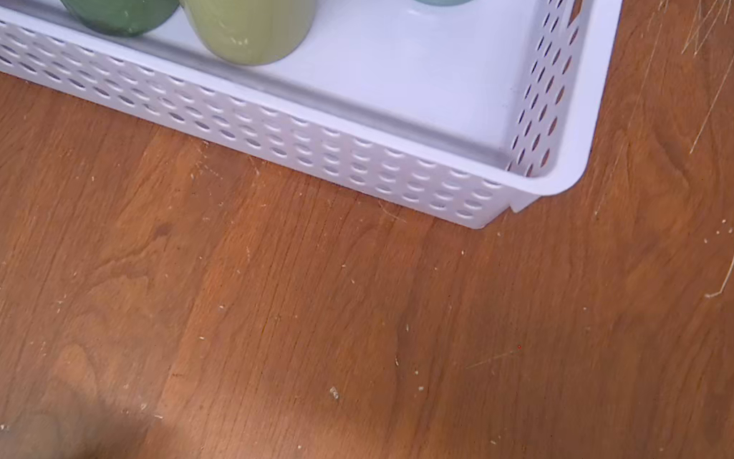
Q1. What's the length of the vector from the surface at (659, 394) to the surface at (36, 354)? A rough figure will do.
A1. 33 cm

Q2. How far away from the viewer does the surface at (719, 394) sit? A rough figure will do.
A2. 26 cm

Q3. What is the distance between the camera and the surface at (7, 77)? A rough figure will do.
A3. 28 cm

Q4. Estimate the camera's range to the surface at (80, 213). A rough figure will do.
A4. 26 cm

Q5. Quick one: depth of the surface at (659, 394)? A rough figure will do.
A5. 26 cm

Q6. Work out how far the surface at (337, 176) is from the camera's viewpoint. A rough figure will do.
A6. 26 cm

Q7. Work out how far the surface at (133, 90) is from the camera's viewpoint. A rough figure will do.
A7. 24 cm

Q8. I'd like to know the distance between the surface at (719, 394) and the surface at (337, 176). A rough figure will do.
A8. 23 cm

